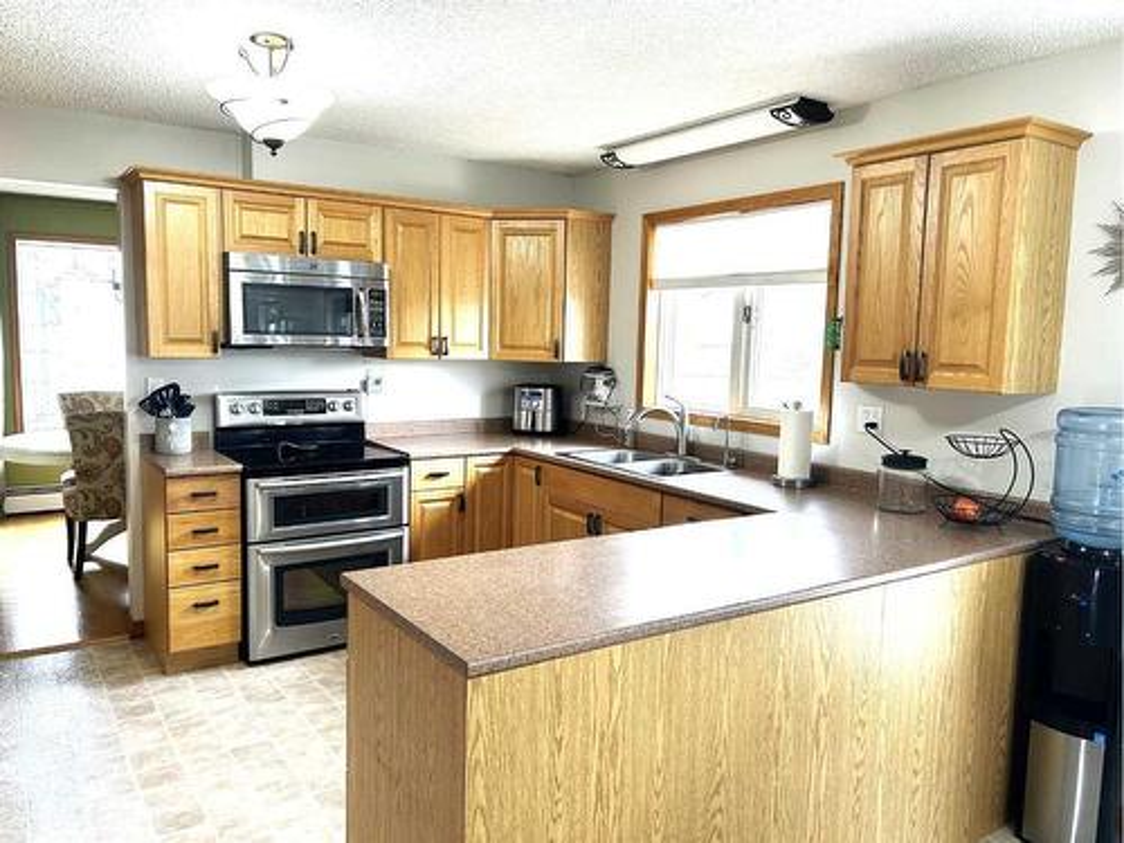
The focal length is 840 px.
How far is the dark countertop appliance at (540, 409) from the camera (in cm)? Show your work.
Opposite edges: (512, 409), (562, 409)
Real size ≈ 28.1 cm
Size in the image = 562 - 512 = 50 px
Distance from the camera = focal length · real size / size in the image = 840 · 28.1 / 50 = 472.1 cm
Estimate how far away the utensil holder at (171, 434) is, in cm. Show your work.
Opposite edges: (173, 417), (173, 456)
Real size ≈ 17.1 cm
Size in the image = 456 - 417 = 39 px
Distance from the camera = focal length · real size / size in the image = 840 · 17.1 / 39 = 368.3 cm
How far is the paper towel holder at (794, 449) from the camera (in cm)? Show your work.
Opposite edges: (797, 400), (791, 486)
Real size ≈ 33.5 cm
Size in the image = √((797 - 791)² + (486 - 400)²) = 86 px
Distance from the camera = focal length · real size / size in the image = 840 · 33.5 / 86 = 327.2 cm
